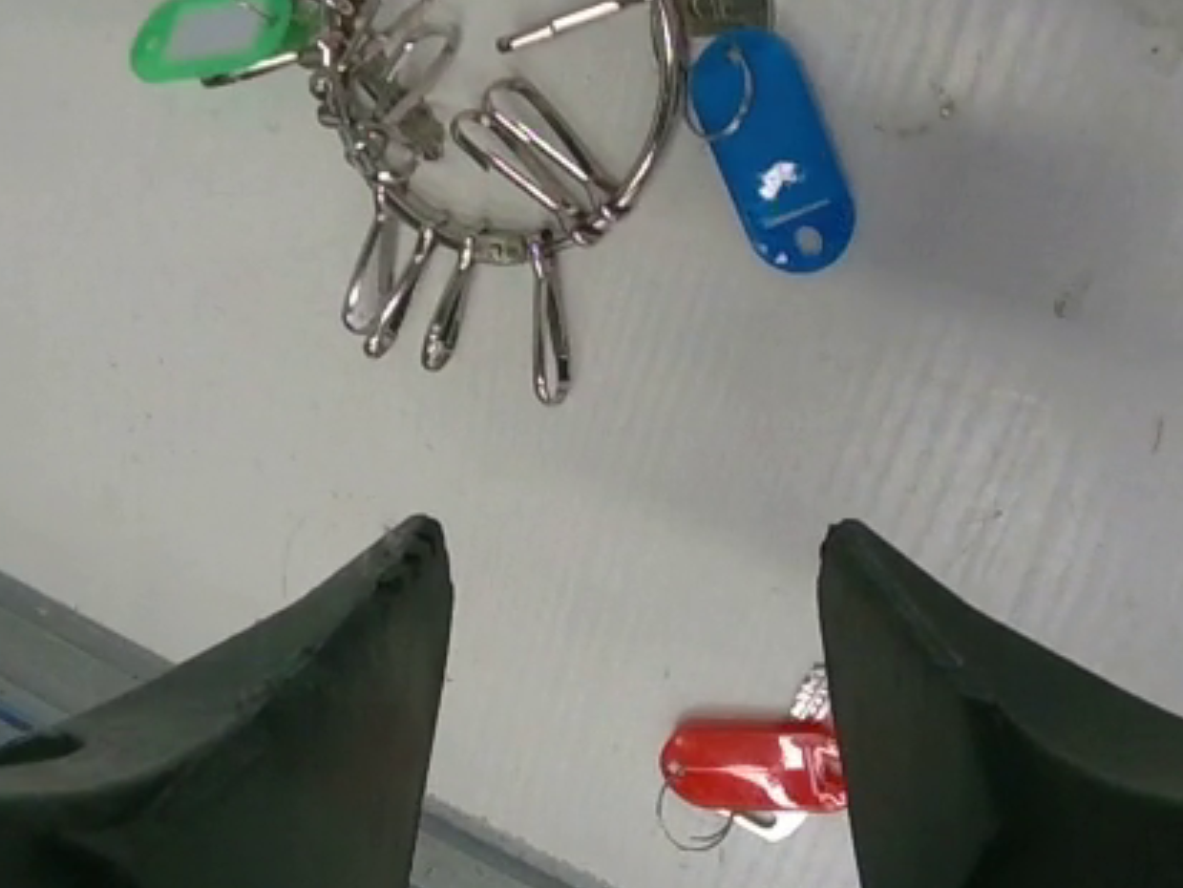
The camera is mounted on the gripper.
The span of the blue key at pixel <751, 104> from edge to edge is 2.1 centimeters.
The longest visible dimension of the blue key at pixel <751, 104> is 4.7 centimeters.
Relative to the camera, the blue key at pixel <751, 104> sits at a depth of 21.1 centimeters.
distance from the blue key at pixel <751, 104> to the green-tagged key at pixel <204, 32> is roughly 13.2 centimeters
